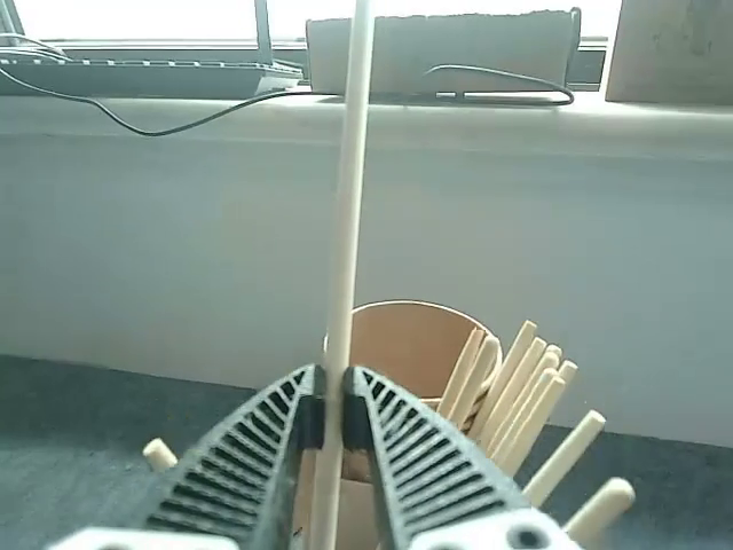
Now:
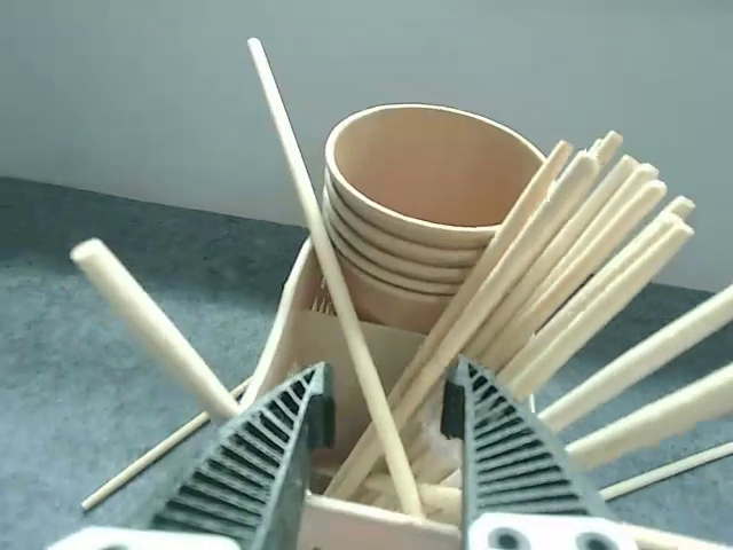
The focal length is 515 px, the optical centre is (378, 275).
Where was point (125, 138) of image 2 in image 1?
[161, 324]
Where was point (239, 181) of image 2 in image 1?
[259, 357]
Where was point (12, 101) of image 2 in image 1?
[65, 295]
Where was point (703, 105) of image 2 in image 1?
[647, 285]
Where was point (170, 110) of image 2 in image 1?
[203, 300]
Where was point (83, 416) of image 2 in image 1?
out of view
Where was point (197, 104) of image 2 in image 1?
[227, 295]
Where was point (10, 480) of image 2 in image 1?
out of view
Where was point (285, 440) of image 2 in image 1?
on the gripper
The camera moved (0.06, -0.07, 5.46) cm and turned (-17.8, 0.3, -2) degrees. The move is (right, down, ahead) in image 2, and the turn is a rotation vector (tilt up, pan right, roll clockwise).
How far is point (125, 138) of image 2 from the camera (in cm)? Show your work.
Match in image 1: (161, 324)
Lens distortion: small
Without the rotation = (161, 324) rotated by (17.8, -0.3, 2) degrees = (154, 154)
Shift in x = 154 - 125 = 29 px
Pixels from centre = 154 - 378 = -224 px
Depth = (focal length * move right - pixels from centre * move ahead) / shift = (515 * 0.06 - (-224) * 5.46) / 29 = (30.9 - (-1223.04)) / 29 = 1253.94 / 29 = 43.2 cm
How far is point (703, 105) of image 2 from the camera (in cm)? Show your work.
Match in image 1: (647, 285)
Lens distortion: small
Without the rotation = (647, 285) rotated by (17.8, -0.3, 2) degrees = (657, 131)
Shift in x = 657 - 703 = -46 px
Pixels from centre = 657 - 378 = 279 px
Depth = (focal length * move right - pixels from centre * move ahead) / shift = (515 * 0.06 - 279 * 5.46) / (-46) = (30.9 - 1523.34) / (-46) = -1492.44 / (-46) = 32.4 cm
